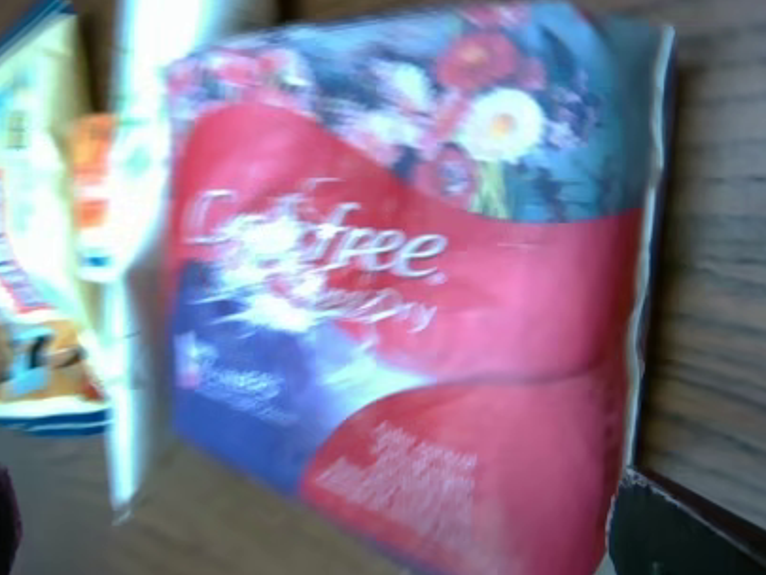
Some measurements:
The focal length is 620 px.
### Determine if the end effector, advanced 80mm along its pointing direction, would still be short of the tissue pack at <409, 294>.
No.

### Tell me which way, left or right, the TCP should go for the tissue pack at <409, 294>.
Right.

